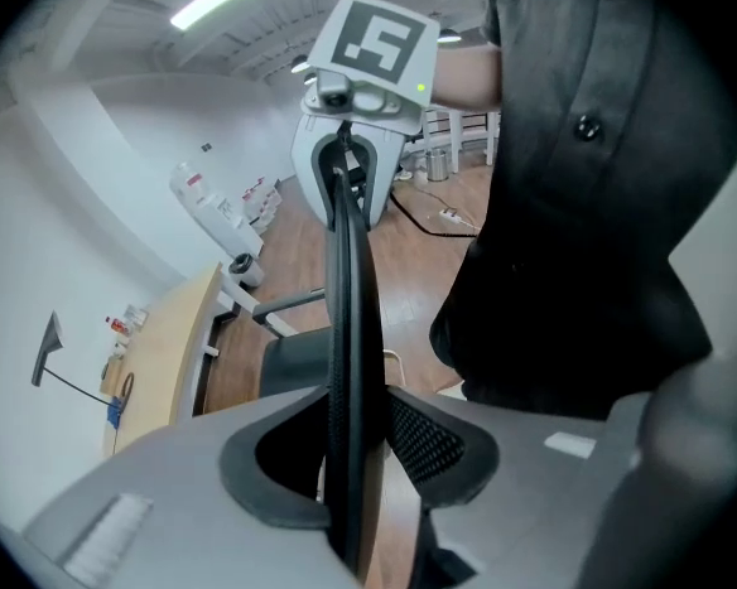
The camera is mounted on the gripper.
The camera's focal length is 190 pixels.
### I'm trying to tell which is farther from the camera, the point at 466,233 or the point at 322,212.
The point at 466,233

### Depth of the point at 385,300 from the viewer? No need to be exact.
Approximately 1.3 meters

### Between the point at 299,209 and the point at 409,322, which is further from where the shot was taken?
The point at 299,209

